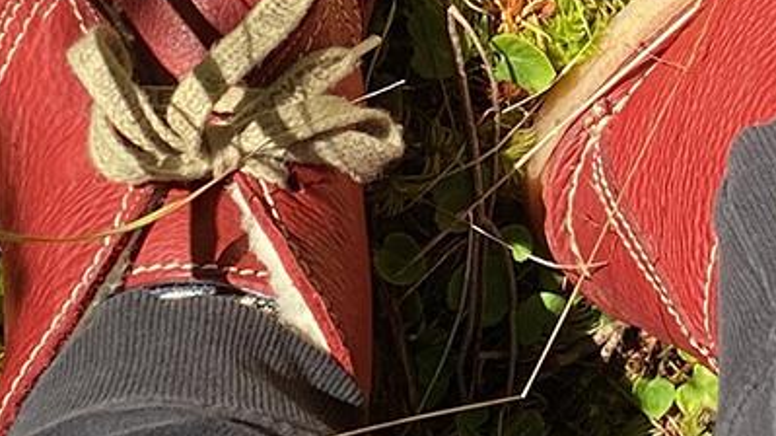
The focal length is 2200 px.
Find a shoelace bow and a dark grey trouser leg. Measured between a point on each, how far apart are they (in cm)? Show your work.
Shoelace bow: at (236, 108), depth ≈ 53.3 cm
Dark grey trouser leg: at (185, 429), depth ≈ 47.0 cm
Offset in the image plane ≈ 6.4 cm
Depth offset = 53.3 - 47.0 = 6.3 cm
Total distance = √(offset in the image plane² + depth offset²) = √(6.4² + 6.3²) = 9.0 cm
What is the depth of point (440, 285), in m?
0.580
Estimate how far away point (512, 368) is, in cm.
58.1
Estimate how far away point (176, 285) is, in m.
0.521
